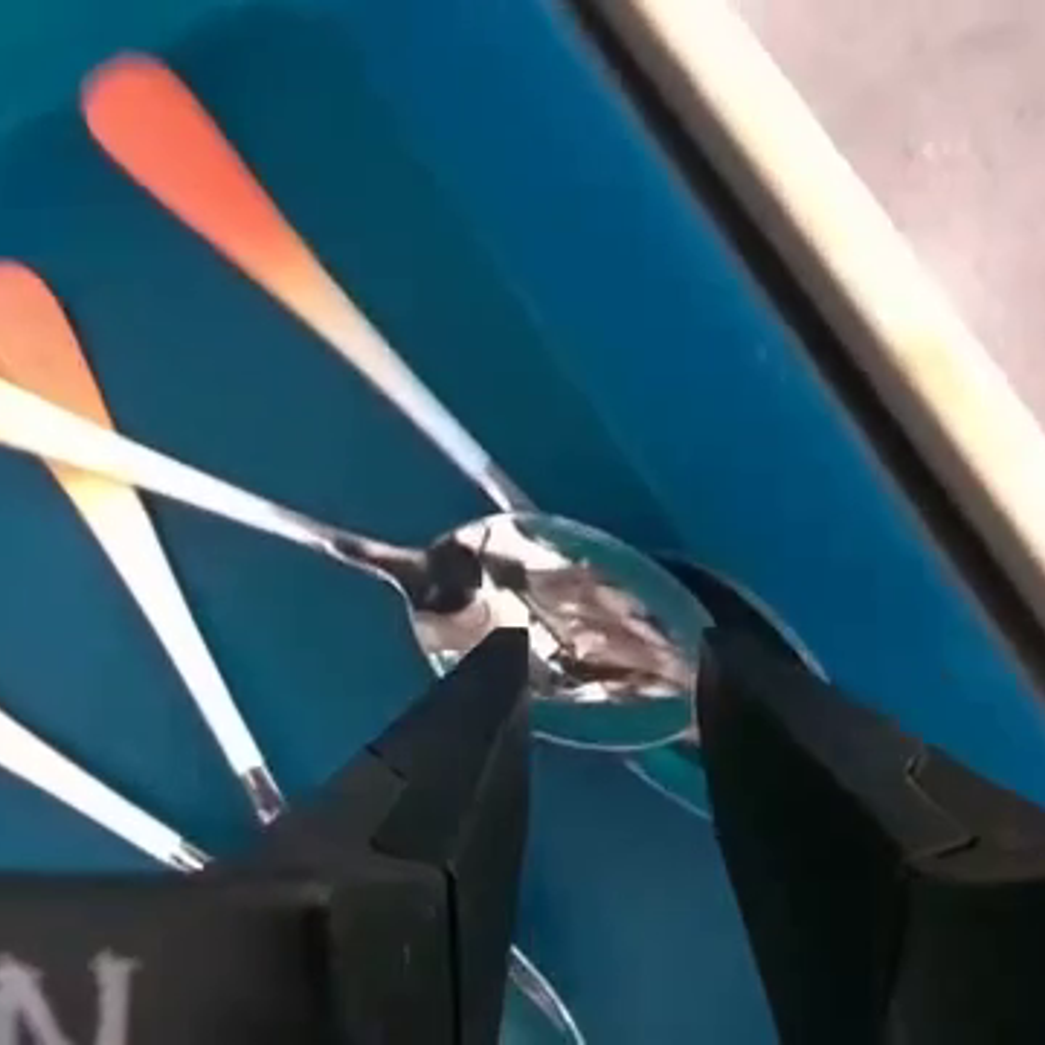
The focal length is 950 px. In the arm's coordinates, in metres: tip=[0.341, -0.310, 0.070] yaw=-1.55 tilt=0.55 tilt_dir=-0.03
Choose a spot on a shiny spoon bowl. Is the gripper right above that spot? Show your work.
Shiny spoon bowl: pixel (567, 628)
Where the gripper would land: (606, 677)
Gap right in the image ≈ -0.006 m
Gap up in the image ≈ 0.007 m
Image right, in the arm's axes = (cos(yaw), sin(yaw)) = (cos(-1.55), sin(-1.55)) = (0.021, -1.000)
Image up, in the arm's axes = (-sin(yaw), cos(yaw)) = (1.000, 0.021)
Move = gap right × image right + gap up × image up = -0.006 × (0.021, -1.000) + 0.007 × (1.000, 0.021) = (0.007, 0.006) m
New position = tip + move = (0.341, -0.310) + (0.007, 0.006) = (0.348, -0.304) m
Length of the move = √(0.007² + 0.006²) = 0.009 m
Lined up (within 0.02 m)? 0.009 < 0.02, so yes
